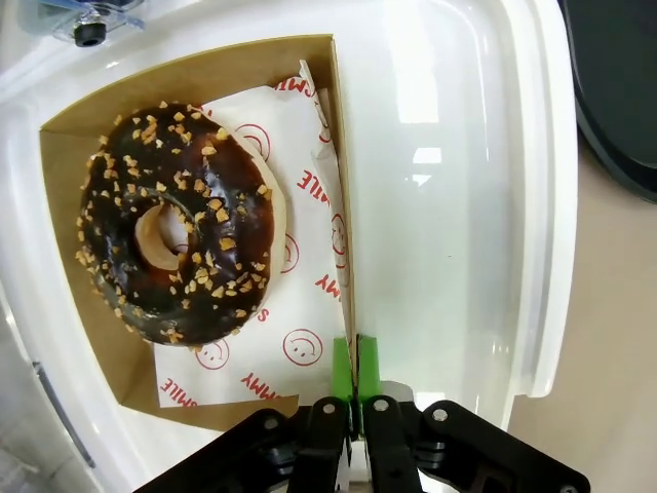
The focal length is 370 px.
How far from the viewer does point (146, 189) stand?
0.113 metres

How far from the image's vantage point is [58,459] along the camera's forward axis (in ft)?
0.625

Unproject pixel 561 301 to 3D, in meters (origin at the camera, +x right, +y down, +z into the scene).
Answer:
(0.082, 0.017, 0.112)

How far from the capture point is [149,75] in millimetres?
106

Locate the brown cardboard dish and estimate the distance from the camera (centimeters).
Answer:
(90,315), 14.3 centimeters

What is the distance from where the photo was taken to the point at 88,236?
0.403ft

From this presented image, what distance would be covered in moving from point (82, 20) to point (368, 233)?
0.423ft

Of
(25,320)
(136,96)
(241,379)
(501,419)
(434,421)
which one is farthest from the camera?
(25,320)

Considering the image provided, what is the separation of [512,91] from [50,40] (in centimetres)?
19.5

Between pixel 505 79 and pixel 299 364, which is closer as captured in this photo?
pixel 505 79

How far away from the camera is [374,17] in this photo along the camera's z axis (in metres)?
0.112

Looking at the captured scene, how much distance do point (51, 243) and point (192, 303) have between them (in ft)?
0.435

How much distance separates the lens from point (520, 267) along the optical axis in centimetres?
11.9

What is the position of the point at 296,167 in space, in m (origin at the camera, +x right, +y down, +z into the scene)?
(-0.012, -0.031, 0.134)

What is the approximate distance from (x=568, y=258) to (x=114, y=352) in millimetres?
197

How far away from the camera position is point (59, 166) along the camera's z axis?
0.126 metres

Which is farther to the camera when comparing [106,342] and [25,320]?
[25,320]

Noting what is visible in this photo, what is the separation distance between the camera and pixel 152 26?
0.370ft
